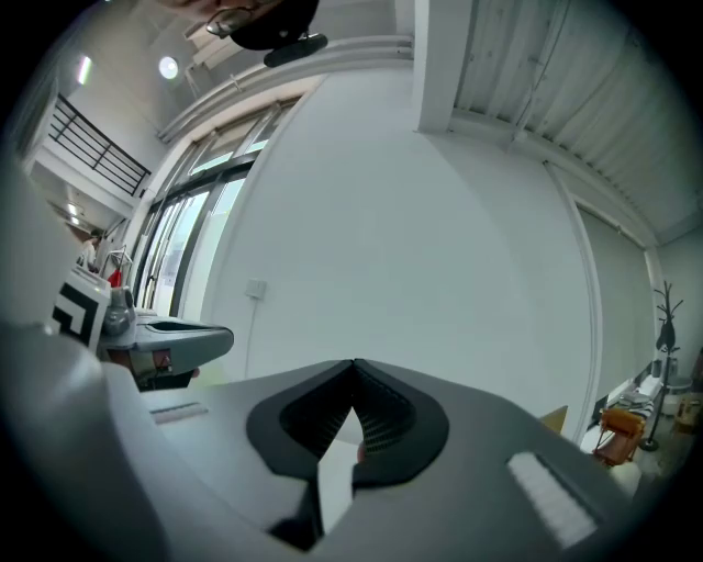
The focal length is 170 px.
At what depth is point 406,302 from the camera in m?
0.616

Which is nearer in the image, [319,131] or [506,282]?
[506,282]

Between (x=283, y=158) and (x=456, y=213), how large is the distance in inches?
43.99

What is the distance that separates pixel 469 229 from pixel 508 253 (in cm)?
21.8

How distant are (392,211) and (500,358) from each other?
2.583 feet

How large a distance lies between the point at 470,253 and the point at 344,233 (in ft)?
1.841

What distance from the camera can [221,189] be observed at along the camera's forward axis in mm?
1502

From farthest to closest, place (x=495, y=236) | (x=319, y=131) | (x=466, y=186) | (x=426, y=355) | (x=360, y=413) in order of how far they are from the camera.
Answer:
1. (x=319, y=131)
2. (x=466, y=186)
3. (x=495, y=236)
4. (x=426, y=355)
5. (x=360, y=413)

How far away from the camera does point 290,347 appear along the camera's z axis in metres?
0.635

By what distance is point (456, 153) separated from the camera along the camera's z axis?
0.764 m

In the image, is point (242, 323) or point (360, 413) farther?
point (242, 323)

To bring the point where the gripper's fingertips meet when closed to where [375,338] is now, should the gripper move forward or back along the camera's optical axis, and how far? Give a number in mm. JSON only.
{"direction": "forward", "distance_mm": 492}

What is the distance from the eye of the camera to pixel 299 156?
0.917m

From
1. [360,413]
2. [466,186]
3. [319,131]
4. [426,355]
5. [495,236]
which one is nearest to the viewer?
[360,413]

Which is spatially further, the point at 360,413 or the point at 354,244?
the point at 354,244

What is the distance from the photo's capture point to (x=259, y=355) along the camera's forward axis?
0.644m

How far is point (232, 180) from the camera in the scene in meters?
1.527

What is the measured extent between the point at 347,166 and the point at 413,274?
699 millimetres

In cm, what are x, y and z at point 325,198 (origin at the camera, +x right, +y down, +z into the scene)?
(-14.3, -40.7, 78.8)

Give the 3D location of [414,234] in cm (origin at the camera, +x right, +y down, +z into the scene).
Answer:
(26.1, -18.9, 67.7)

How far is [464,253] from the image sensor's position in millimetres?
628

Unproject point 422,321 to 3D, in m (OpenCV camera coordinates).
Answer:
(0.259, 0.163, 0.590)

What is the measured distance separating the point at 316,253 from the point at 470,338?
72.9 cm

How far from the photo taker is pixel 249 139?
1671 millimetres

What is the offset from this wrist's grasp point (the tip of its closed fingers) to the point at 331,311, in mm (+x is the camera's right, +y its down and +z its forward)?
(-83, 79, 542)

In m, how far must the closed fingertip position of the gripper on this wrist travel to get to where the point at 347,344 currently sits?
0.540

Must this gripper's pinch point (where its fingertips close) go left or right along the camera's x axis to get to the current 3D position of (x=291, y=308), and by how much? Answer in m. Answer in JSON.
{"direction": "left", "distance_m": 0.258}
